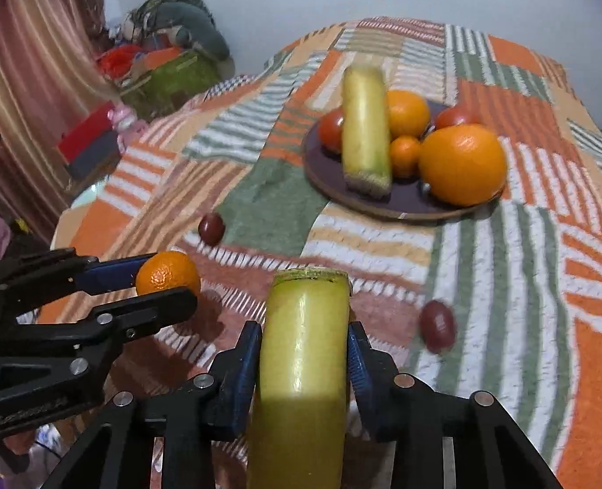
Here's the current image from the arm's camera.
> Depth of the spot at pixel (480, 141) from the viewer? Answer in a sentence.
The spot at pixel (480, 141) sits about 13.8 cm away.
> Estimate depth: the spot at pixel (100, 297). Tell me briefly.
20.8 cm, roughly.
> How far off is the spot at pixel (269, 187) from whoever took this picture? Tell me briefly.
23.7 cm, roughly.
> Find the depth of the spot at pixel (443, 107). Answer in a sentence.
Its depth is about 24.6 cm.
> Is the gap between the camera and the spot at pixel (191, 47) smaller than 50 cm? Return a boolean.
False
